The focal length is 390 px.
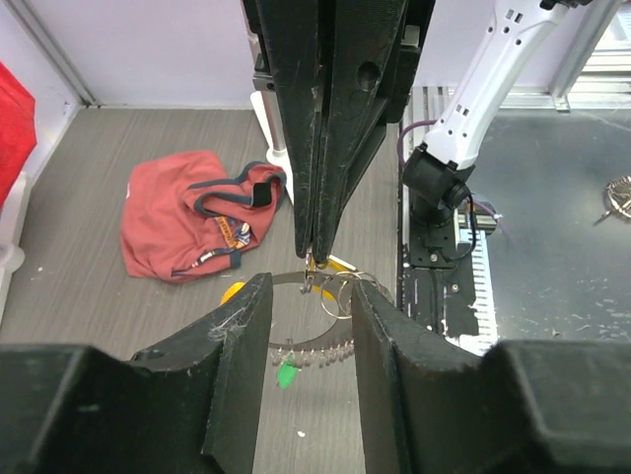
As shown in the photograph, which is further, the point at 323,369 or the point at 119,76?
the point at 119,76

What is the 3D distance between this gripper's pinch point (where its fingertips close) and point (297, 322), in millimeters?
425

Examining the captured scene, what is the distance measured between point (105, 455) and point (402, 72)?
16.5 centimetres

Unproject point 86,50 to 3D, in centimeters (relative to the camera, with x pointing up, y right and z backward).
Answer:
(38.5, -47.2, -78.4)

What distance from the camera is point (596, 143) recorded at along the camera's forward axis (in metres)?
0.674

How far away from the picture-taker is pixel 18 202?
2.296ft

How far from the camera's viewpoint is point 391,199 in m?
0.654

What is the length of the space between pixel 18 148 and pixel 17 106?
6.3cm

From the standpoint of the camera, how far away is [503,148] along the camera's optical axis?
68.8 cm

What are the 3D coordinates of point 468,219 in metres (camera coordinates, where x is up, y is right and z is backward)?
(0.030, 0.243, -0.613)

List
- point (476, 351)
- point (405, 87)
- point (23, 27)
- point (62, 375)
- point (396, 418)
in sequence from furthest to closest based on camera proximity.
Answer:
point (23, 27) → point (476, 351) → point (405, 87) → point (396, 418) → point (62, 375)

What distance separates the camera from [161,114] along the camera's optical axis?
81.7cm

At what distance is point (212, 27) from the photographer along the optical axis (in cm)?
70.8

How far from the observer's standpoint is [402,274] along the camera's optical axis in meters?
0.586

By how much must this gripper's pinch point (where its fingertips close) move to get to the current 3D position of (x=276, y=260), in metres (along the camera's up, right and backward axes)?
(-0.017, -0.060, -0.466)

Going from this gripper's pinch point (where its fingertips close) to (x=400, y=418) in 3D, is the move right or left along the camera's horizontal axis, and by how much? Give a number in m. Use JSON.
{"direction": "right", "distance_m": 0.017}

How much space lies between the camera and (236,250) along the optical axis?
1.992ft

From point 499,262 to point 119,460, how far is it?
615 millimetres

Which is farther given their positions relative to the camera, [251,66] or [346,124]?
[251,66]

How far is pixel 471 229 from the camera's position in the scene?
597 millimetres

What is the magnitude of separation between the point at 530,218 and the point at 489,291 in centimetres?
15.2

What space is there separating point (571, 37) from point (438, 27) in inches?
8.85

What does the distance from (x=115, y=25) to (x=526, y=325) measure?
34.48 inches

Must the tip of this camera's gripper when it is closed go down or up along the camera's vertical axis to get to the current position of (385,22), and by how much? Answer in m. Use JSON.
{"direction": "up", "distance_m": 0.085}

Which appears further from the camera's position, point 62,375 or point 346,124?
point 346,124

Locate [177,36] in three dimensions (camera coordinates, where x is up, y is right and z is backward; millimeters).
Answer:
(386, -263, -730)

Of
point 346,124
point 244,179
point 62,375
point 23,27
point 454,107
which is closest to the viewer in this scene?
point 62,375
